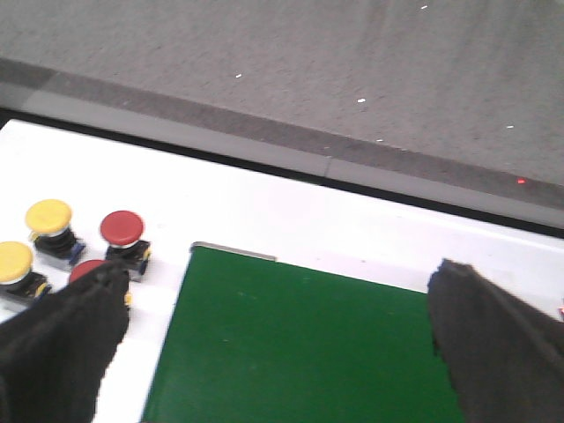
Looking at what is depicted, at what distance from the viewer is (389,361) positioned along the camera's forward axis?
1.181 ft

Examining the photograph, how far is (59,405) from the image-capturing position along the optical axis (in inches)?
2.94

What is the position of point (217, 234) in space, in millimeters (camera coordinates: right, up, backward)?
(-75, -49, -493)

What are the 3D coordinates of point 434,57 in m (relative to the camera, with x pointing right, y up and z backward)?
(0.236, 0.209, -0.678)

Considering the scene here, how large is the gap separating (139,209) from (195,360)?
22.2cm

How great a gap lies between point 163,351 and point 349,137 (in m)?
0.306

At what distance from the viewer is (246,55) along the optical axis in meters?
0.582

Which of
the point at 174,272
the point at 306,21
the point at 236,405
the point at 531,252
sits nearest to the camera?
the point at 236,405

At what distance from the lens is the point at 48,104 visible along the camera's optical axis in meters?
0.547

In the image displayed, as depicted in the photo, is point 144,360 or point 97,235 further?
point 97,235

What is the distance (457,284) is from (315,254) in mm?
409

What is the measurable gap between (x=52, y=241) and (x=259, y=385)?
229 mm

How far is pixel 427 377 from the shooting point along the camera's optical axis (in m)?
0.356

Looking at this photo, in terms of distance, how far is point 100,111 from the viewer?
0.541 m

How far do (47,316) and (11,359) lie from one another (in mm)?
11

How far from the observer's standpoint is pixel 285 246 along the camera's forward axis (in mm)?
498

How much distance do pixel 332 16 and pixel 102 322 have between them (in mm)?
695

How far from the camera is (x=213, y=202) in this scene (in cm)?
52.4

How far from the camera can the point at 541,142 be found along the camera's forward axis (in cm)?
56.8

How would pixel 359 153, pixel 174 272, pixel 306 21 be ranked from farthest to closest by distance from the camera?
pixel 306 21, pixel 359 153, pixel 174 272

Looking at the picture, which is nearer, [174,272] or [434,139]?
[174,272]

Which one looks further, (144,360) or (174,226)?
(174,226)

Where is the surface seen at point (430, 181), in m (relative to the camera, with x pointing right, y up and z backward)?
(0.188, 0.014, -0.550)
